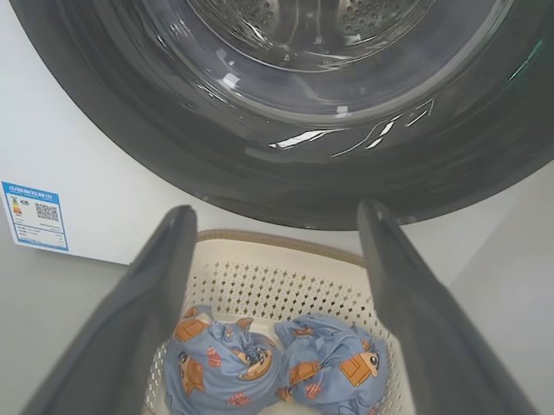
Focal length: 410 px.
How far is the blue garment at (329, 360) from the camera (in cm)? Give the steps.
Actual span ≈ 9.5 cm
Edge pixels: (307, 405), (348, 326)
Span in the image = √((348 − 307)² + (405 − 326)²) = 89 px
Distance from the camera = focal length × actual span / span in the image = 410 × 9.5 / 89 = 43.8 cm
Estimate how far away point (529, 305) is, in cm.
72.1
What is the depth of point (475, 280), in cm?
73.7
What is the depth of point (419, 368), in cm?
6.9
